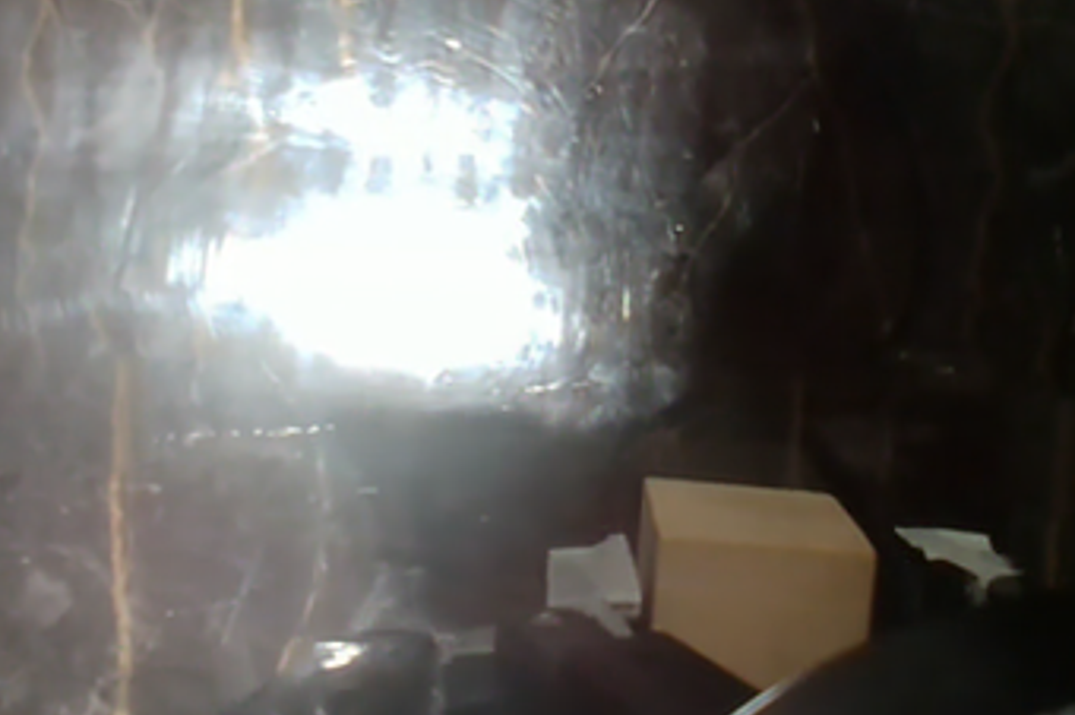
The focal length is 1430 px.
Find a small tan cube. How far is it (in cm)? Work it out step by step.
Location: (754, 552)
Opposite edges: (643, 577), (870, 597)
Apparent size = √((870 − 643)² + (597 − 577)²) = 228 px
True size ≈ 3.0 cm
Distance = focal length × true size ÷ apparent size = 1430 × 3.0 ÷ 228 = 18.8 cm
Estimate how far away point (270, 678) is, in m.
0.23
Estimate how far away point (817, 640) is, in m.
0.19
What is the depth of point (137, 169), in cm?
22.1
